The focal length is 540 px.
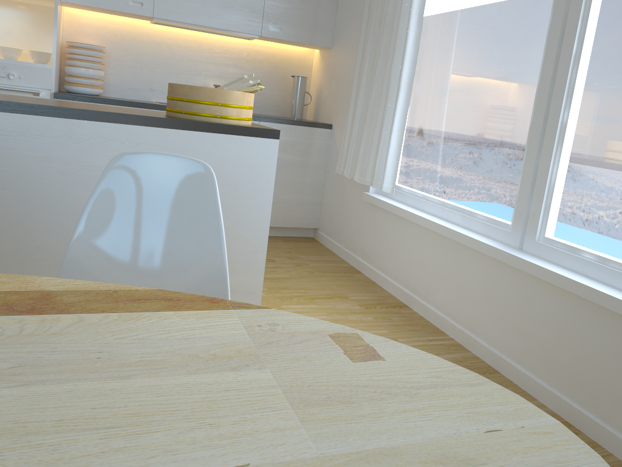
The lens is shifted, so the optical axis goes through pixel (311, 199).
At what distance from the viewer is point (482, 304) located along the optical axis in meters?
2.55

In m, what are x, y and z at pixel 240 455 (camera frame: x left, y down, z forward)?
(0.07, 0.24, 0.51)

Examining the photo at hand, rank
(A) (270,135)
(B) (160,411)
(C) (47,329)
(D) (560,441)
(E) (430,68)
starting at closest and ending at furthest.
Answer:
(B) (160,411), (D) (560,441), (C) (47,329), (A) (270,135), (E) (430,68)

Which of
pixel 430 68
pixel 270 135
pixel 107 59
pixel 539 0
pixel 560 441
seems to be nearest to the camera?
pixel 560 441

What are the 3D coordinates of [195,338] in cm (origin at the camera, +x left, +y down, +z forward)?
(16, 19, 74)

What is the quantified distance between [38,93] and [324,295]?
2247mm

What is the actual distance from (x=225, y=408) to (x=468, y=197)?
8.01 ft

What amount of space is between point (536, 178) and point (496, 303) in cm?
59

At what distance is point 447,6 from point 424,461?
9.74 feet

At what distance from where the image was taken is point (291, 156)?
13.8 feet

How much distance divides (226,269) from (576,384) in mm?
1518

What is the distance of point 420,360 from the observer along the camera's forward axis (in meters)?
0.76

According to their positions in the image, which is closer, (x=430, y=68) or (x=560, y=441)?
(x=560, y=441)

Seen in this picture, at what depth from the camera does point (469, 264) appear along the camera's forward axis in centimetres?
265

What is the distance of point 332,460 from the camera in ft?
1.70

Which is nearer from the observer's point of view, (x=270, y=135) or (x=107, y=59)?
(x=270, y=135)

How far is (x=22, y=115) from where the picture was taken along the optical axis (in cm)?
189

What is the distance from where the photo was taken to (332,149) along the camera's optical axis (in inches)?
167

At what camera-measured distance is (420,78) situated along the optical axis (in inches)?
130

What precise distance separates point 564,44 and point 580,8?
0.15 m

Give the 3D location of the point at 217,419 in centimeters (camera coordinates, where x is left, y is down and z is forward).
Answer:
(10, 23, 56)

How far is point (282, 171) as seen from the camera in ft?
13.8

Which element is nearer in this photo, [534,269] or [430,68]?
[534,269]
